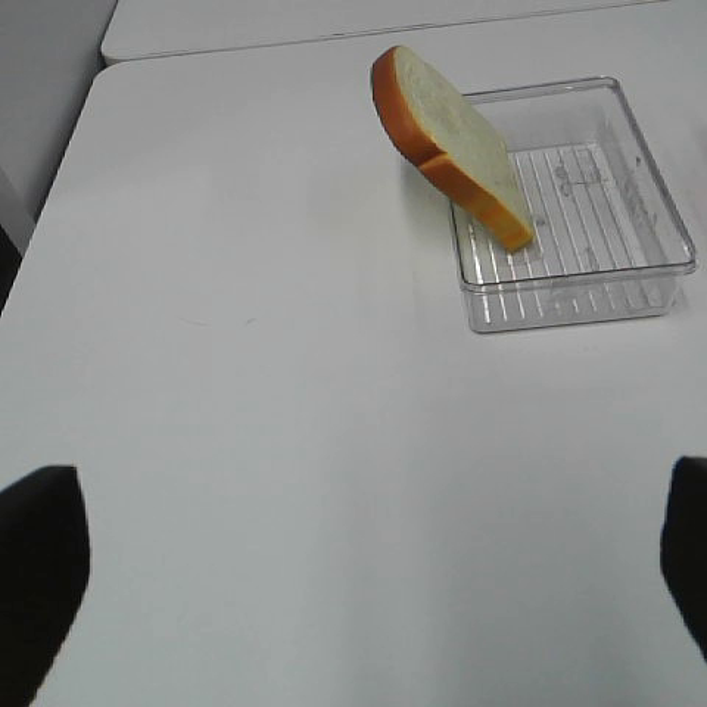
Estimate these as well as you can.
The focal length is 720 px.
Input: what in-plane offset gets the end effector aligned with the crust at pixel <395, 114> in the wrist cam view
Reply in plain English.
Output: Lining the jaws up with the crust at pixel <395, 114> requires a translation of 17 millimetres to the right and 35 millimetres up.
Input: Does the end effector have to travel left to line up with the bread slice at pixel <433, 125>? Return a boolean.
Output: False
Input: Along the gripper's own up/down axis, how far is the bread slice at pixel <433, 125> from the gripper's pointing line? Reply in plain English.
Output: For the arm to point straight at the bread slice at pixel <433, 125>, its up/down shift in the gripper's own frame is 27 millimetres up.
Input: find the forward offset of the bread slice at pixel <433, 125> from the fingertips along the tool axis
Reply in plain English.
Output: The forward distance from the fingertips along the gripper's axis to the bread slice at pixel <433, 125> is 344 millimetres.
